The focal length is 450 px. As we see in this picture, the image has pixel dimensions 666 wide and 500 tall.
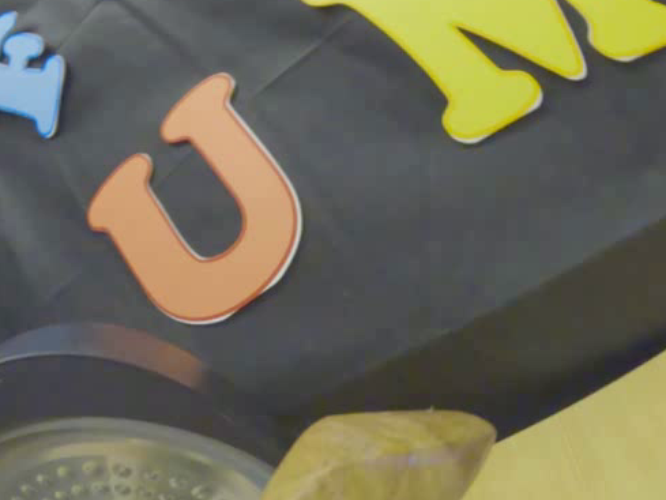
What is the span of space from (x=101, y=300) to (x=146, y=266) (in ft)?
0.426

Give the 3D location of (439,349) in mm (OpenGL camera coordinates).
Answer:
(134, -134, -535)

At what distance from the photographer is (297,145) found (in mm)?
536

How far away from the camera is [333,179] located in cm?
53.1

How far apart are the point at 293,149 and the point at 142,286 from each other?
12.93 inches

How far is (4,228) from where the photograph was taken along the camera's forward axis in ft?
2.367

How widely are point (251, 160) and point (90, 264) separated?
13.44 inches

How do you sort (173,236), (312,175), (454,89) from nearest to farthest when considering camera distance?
(454,89) → (312,175) → (173,236)

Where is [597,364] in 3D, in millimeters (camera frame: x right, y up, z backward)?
(343, -136, -488)

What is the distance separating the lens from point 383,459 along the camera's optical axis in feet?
0.219

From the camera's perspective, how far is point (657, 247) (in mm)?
425

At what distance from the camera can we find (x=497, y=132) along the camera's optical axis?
462 mm

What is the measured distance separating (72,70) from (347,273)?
0.590m

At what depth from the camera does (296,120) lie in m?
0.531

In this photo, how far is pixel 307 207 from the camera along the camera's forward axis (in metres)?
0.548

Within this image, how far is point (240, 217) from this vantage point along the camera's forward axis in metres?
0.574

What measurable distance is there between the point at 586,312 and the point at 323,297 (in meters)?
0.327

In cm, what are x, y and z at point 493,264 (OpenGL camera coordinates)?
(18.2, -1.0, -49.2)

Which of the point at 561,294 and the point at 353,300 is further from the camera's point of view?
the point at 353,300

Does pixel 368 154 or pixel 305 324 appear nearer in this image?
pixel 368 154

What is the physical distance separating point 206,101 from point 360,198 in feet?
0.828

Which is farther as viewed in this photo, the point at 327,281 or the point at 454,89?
the point at 327,281

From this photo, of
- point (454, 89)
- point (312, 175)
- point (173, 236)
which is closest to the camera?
point (454, 89)
